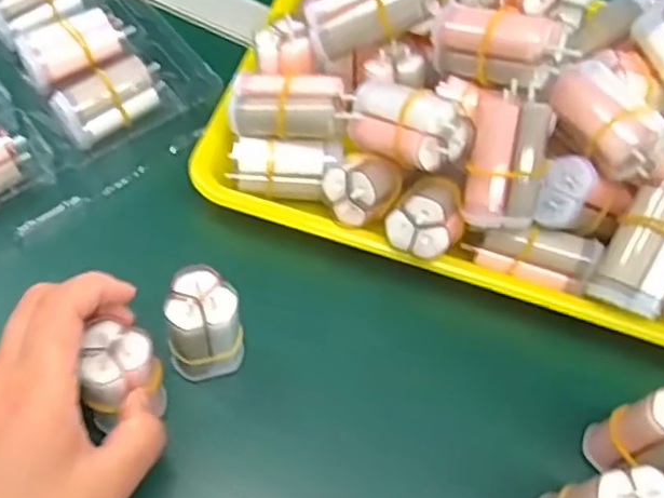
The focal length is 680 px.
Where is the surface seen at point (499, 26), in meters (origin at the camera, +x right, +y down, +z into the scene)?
(0.081, -0.108, 0.365)

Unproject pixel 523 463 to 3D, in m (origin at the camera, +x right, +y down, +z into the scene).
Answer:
(0.110, 0.126, 0.401)

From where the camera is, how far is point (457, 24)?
0.39 meters

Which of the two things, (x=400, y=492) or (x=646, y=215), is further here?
(x=400, y=492)

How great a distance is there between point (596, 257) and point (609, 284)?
0.02 meters

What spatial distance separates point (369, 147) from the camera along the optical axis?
39.2cm

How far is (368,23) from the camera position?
0.40m

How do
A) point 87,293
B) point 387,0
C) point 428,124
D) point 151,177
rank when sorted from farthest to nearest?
point 151,177 > point 387,0 > point 428,124 > point 87,293

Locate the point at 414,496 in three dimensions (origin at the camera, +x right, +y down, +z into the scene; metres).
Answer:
(0.050, 0.154, 0.417)

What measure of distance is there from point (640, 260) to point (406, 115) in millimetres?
140

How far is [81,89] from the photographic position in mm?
414

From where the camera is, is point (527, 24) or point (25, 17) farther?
point (25, 17)

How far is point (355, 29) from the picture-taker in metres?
0.40

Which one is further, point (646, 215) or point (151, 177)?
point (151, 177)

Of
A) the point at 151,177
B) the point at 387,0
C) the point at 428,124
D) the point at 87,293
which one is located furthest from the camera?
the point at 151,177

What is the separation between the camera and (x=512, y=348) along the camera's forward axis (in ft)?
1.39

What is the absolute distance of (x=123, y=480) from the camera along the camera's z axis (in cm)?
26.7

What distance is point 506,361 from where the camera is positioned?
1.383 ft

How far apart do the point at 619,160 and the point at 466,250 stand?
0.09 m

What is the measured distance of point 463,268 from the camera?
40.5 centimetres

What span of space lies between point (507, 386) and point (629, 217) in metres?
0.12

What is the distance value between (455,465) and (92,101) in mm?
314

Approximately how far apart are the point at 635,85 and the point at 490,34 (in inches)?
3.74
